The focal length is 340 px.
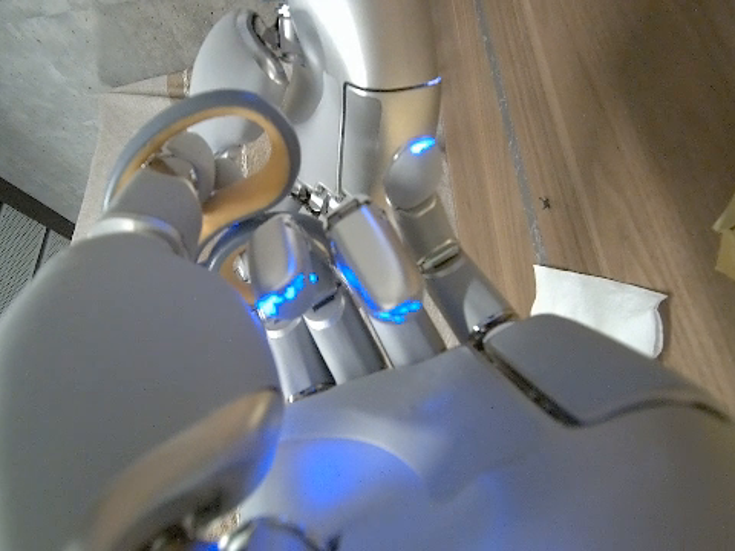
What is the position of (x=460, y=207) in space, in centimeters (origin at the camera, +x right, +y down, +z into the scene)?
(15.9, -11.1, 63.6)

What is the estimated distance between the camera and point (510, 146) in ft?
1.344

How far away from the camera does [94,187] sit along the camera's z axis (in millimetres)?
729

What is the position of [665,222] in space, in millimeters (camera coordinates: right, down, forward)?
(161, -26, 212)

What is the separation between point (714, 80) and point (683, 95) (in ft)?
0.051

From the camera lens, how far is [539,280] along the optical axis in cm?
34.6

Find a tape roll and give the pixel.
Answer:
(209, 146)

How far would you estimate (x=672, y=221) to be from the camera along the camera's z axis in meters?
0.208

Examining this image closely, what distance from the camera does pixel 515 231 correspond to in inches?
16.10

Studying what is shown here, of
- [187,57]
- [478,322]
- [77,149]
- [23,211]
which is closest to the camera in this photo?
[478,322]

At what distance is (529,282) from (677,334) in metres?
0.173

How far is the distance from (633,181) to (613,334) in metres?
0.090

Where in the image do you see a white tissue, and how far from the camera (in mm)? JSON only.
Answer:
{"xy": [601, 306], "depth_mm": 262}

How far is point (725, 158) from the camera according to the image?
0.180 meters

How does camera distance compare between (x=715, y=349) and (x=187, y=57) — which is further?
(x=187, y=57)

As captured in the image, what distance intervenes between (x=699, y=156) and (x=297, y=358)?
0.704 ft

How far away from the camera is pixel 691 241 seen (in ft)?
0.647

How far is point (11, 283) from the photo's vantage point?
43.86 inches

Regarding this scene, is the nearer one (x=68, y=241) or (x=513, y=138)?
(x=513, y=138)
